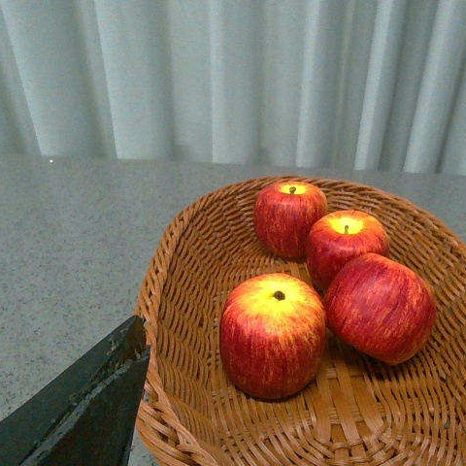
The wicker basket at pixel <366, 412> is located 17 cm from the end effector's fingertips.
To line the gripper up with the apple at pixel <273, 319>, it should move 1 cm left and 8 cm down.
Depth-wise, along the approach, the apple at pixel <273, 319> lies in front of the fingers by 9 cm.
